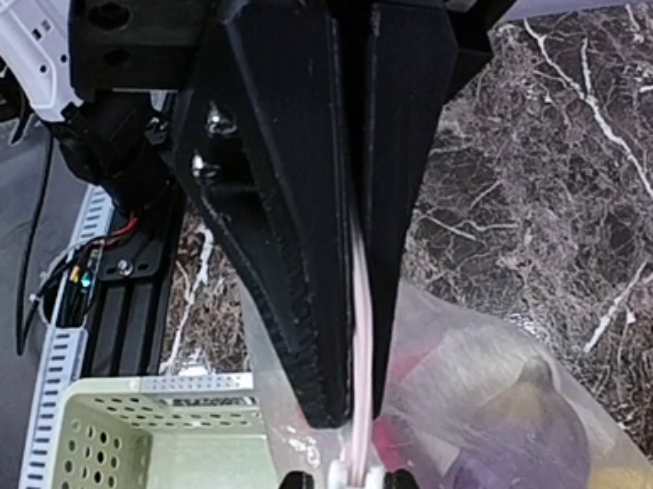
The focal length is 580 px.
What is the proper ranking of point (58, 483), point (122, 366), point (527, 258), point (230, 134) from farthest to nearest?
point (122, 366) > point (527, 258) > point (58, 483) > point (230, 134)

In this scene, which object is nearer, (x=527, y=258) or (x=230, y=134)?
(x=230, y=134)

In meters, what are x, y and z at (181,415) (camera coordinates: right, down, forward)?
(-0.096, 0.114, 0.364)

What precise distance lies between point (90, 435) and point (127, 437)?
0.109ft

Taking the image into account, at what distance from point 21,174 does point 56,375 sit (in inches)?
11.85

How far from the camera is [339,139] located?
0.326ft

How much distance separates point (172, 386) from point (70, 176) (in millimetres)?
376

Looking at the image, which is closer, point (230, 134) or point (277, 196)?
point (277, 196)

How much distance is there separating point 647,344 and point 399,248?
0.325 metres

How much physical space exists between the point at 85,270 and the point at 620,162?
1.600 ft

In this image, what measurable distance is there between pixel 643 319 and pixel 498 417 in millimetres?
219

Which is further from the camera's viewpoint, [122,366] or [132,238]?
[132,238]

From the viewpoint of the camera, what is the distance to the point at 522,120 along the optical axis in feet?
1.578

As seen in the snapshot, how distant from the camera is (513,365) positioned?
22.2 centimetres

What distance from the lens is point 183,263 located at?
0.496 m

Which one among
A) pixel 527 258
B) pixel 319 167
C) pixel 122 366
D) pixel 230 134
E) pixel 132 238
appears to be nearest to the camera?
pixel 319 167

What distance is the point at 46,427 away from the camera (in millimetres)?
439

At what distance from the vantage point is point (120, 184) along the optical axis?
494 mm

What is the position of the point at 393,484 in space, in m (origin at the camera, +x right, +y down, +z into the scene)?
(0.011, 0.039, 0.087)

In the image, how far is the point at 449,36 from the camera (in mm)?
107

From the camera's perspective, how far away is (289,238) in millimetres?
100

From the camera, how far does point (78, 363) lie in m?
0.466

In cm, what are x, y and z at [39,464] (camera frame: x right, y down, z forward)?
(-23.9, 18.7, 42.1)
